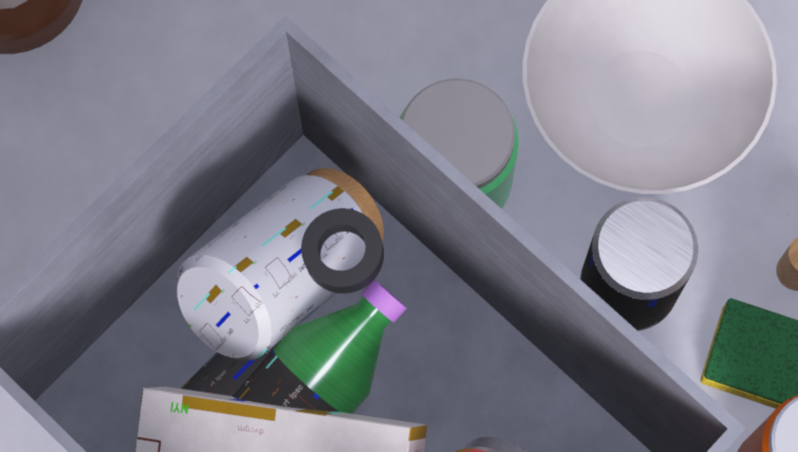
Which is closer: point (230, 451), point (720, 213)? point (230, 451)
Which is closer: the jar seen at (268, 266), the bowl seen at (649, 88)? the jar
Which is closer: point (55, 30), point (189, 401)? point (189, 401)
